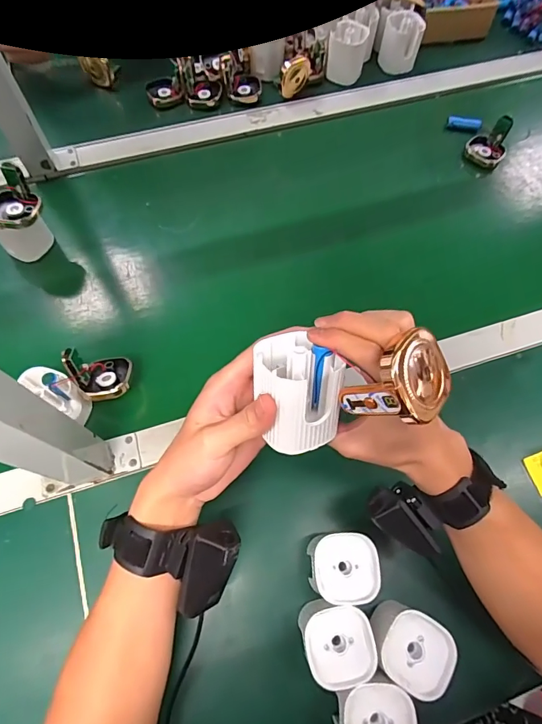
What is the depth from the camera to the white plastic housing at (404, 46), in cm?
70.1
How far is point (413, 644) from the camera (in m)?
0.335
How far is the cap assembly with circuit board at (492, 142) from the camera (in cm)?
64.0
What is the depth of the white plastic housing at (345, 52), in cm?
67.9
